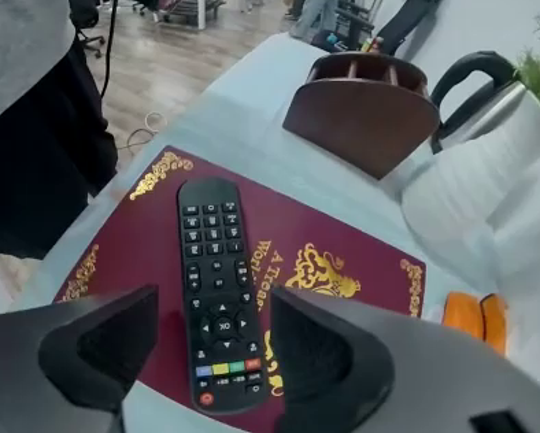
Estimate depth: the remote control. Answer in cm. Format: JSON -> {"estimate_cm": 12.3}
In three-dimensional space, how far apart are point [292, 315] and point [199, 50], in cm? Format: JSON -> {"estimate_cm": 224.1}
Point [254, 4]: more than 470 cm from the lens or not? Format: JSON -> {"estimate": false}
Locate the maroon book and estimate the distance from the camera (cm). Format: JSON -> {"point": [352, 278], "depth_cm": 16.7}
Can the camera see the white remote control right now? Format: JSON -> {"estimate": false}
